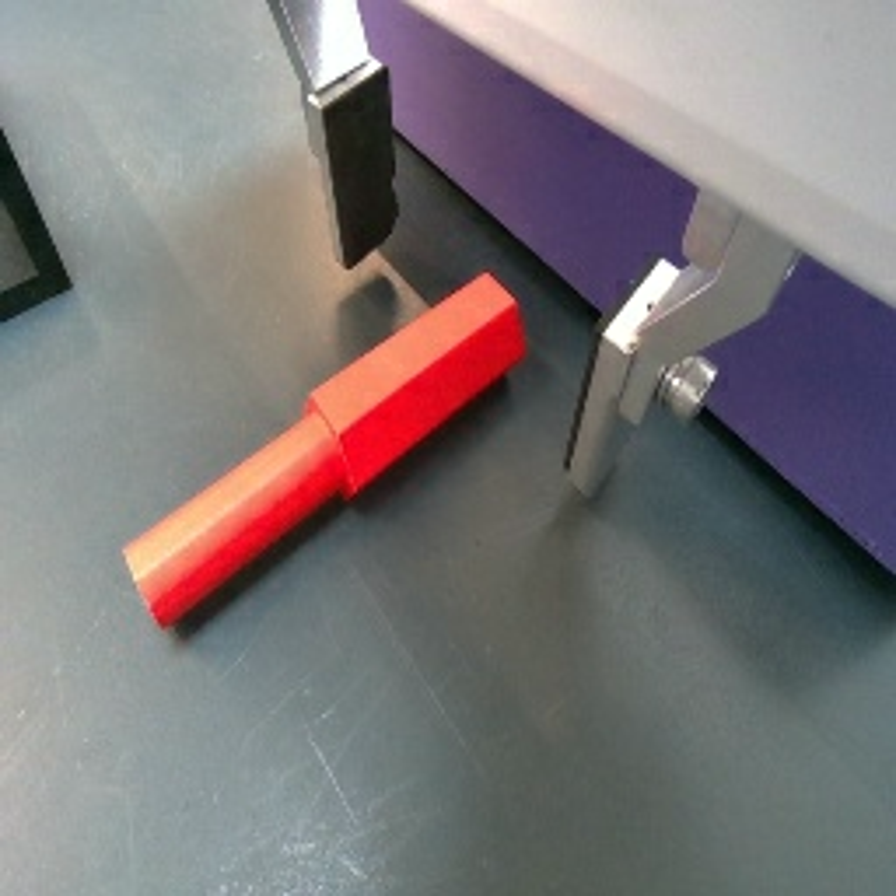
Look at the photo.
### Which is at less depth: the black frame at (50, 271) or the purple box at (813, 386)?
the purple box

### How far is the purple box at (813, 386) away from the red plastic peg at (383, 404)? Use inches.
approx. 3.9 in

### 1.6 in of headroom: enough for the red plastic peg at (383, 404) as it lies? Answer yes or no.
yes

